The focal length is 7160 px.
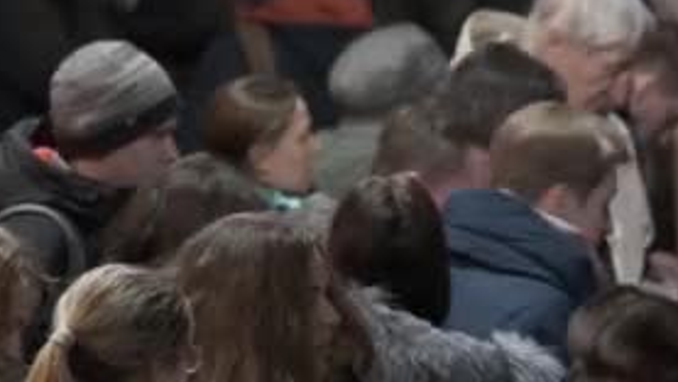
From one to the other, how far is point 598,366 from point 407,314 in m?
1.18

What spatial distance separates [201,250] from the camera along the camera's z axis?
13720mm

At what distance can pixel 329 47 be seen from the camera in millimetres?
22182

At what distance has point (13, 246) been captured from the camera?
1349 cm

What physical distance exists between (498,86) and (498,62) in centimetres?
37

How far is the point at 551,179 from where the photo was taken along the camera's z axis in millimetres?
16322

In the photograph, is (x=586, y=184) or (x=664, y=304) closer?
(x=664, y=304)

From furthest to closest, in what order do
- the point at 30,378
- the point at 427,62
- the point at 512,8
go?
the point at 512,8 > the point at 427,62 > the point at 30,378

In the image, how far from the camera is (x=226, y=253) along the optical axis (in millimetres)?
13654

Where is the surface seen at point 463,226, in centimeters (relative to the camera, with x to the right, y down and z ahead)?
(28, 8, 1597)

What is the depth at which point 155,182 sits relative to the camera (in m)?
16.0

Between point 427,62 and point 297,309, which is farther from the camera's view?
point 427,62

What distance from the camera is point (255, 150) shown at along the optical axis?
17724 millimetres

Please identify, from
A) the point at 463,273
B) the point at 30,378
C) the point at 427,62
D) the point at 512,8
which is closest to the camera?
the point at 30,378

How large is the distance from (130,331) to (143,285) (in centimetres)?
13

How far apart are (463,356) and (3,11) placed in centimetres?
760

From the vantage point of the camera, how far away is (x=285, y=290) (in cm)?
1358

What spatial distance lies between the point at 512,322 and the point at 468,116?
192 cm

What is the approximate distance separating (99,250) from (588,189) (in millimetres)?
1171

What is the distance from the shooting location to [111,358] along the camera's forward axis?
12550 millimetres

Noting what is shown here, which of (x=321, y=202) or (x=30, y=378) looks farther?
(x=321, y=202)

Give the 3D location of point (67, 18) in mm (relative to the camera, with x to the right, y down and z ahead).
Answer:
(-838, -532, 22094)

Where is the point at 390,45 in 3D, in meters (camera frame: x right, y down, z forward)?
(0.14, -0.40, 19.61)
